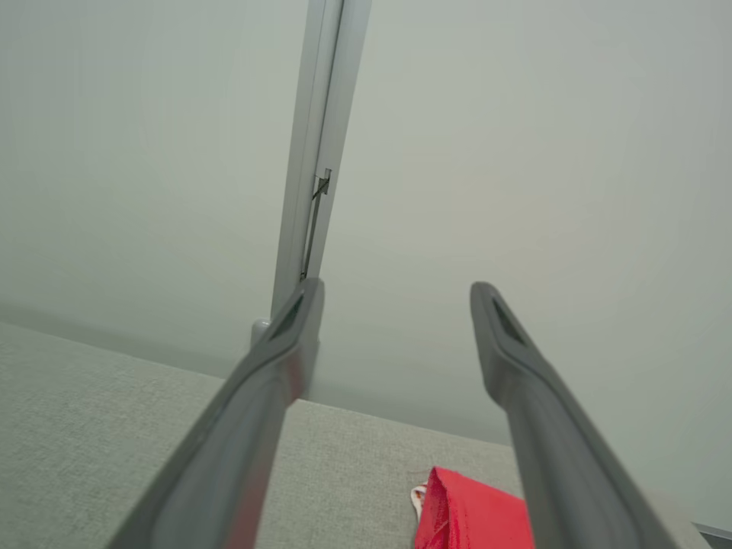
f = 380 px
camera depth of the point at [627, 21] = 35 centimetres
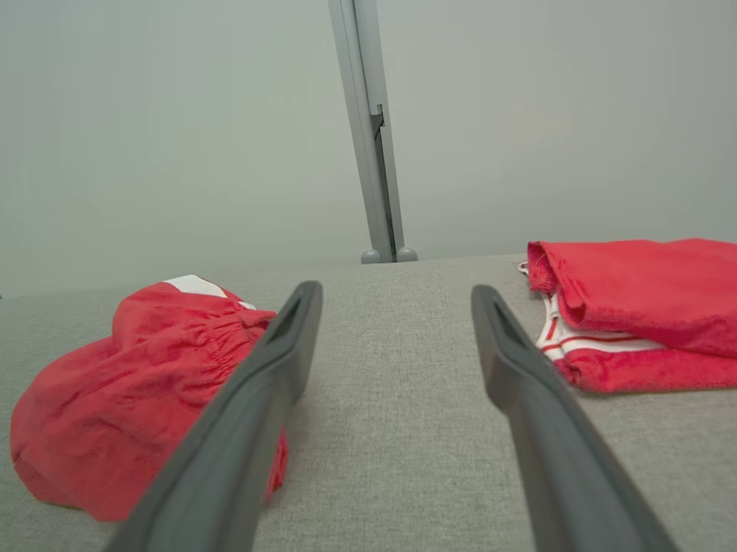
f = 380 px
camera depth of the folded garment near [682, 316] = 22 centimetres
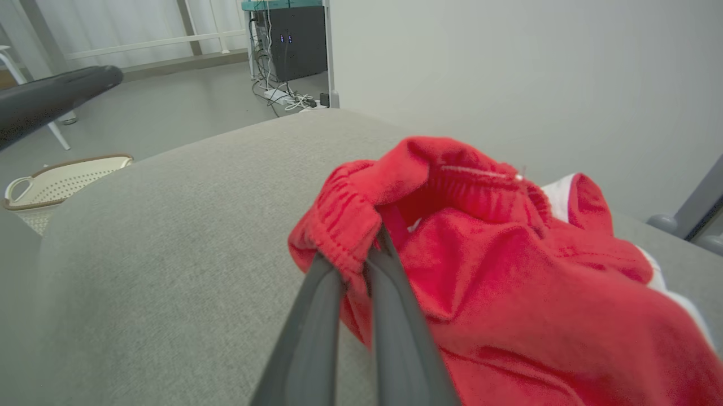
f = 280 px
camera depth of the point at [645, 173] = 44 centimetres
